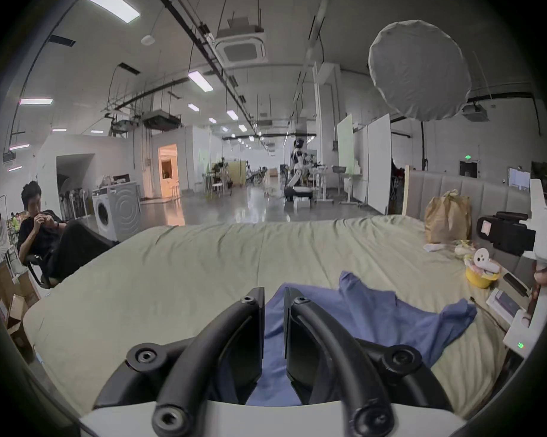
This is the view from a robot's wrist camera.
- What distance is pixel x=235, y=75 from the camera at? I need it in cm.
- Roughly 491.6 cm
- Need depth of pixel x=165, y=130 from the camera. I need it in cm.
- Roughly 576.0 cm
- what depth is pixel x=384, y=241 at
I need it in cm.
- Roughly 70.0 cm
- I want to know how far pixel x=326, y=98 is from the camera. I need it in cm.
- Roughly 496.6 cm
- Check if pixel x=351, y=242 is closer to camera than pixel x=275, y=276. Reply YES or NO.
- NO
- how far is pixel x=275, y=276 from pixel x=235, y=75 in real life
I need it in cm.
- Roughly 735.6 cm
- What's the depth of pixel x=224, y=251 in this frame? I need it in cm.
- Roughly 70.2 cm
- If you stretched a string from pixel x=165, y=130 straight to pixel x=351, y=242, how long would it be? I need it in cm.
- Roughly 813.4 cm
